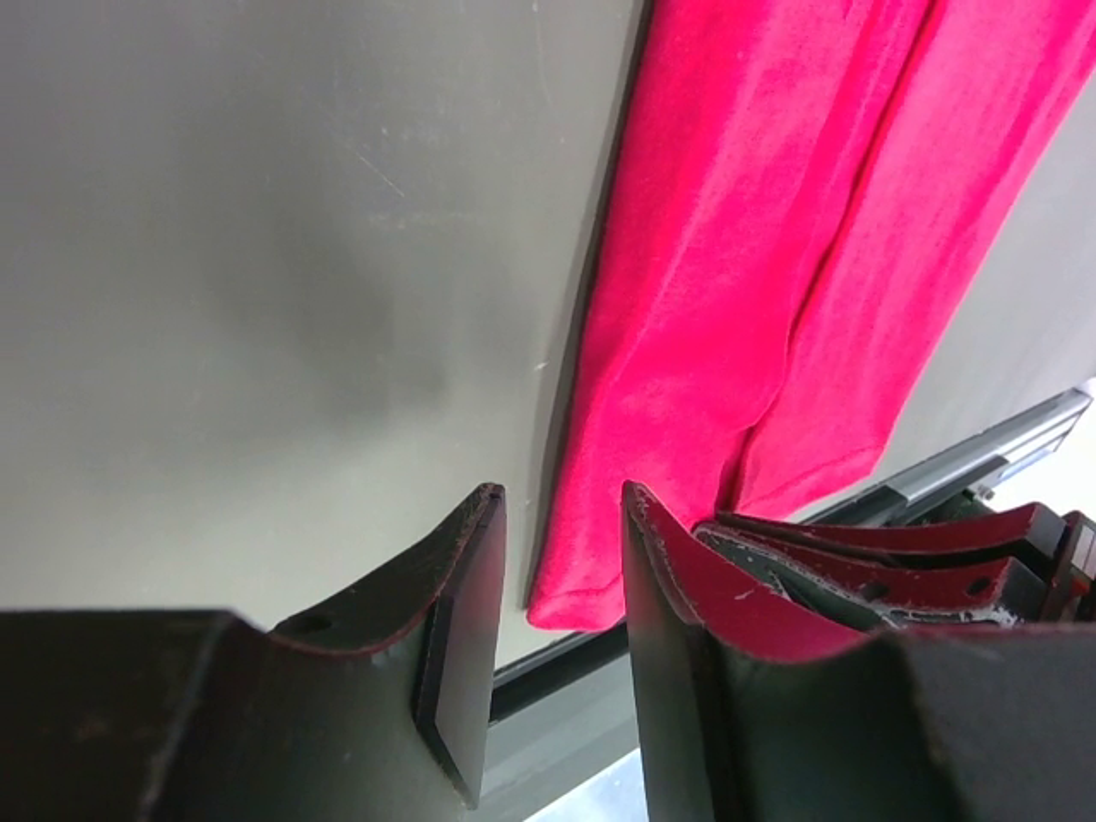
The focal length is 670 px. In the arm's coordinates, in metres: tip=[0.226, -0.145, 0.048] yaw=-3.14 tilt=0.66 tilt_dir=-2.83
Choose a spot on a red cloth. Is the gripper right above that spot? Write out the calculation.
Red cloth: at (827, 158)
Going straight down, the gripper lands at: (474, 411)
Error right in the picture: about 0.117 m
Error up in the picture: about 0.044 m
Picture right, in the arm's axes = (cos(yaw), sin(yaw)) = (cos(-3.14), sin(-3.14)) = (-1.000, -0.002)
Picture up, in the arm's axes = (-sin(yaw), cos(yaw)) = (0.002, -1.000)
Move = error right * picture right + error up * picture up = 0.117 * (-1.000, -0.002) + 0.044 * (0.002, -1.000) = (-0.117, -0.044) m
Target = tip + move = (0.226, -0.145) + (-0.117, -0.044) = (0.109, -0.189) m
Distance to move = sqrt((-0.117)^2 + (-0.044)^2) = 0.125 m
Lined up (within 0.02 m)? 0.125 >= 0.02, so no
